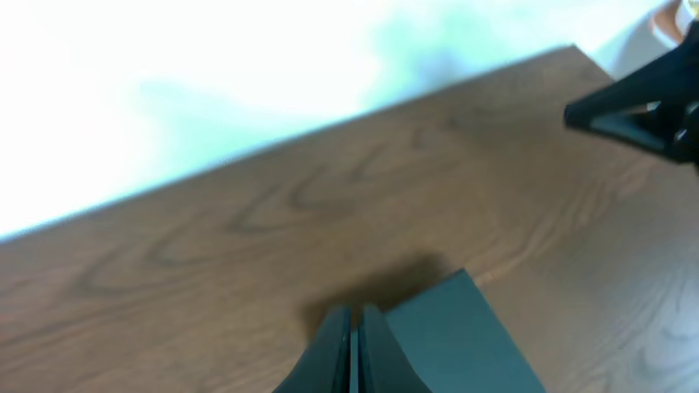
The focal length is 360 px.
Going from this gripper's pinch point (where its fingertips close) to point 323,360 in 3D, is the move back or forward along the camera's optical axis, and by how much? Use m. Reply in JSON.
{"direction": "back", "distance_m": 0.032}

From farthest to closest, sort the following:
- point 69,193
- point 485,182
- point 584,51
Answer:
point 584,51 > point 485,182 > point 69,193

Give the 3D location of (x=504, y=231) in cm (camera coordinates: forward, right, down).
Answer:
(57.0, 24.4, 5.6)

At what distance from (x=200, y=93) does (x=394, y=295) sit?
14.57 inches

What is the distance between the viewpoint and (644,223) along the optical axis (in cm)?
62.3

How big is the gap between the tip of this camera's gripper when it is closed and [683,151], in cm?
25.8

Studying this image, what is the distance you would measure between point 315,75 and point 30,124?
34.2cm

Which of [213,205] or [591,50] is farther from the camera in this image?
[591,50]

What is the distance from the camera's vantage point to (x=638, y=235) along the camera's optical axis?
60.8 cm

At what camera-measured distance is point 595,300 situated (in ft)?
1.75

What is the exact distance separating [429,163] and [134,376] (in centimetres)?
51.1

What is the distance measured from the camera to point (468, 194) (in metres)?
0.59

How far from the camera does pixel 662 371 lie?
0.49 meters

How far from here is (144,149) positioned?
0.47 m

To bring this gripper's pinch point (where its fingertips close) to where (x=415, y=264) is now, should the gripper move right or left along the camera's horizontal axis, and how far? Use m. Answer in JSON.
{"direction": "right", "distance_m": 0.092}

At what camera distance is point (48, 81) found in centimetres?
35.0

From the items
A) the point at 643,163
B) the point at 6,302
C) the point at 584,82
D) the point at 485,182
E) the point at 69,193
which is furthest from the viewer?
the point at 584,82

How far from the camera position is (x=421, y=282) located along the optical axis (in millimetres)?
505

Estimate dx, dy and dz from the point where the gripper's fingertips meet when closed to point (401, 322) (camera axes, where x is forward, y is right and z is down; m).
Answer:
(0.293, 0.054, 0.104)

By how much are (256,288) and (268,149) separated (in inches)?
9.04

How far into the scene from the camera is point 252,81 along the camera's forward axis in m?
0.48

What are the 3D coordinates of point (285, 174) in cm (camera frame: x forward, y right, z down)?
(56.0, -10.6, -3.7)

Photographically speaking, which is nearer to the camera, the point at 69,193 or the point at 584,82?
the point at 69,193

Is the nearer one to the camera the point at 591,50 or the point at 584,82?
the point at 584,82

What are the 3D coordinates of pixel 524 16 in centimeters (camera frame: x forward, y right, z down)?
(68.7, 33.6, -35.3)

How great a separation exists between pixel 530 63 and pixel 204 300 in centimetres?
81.8
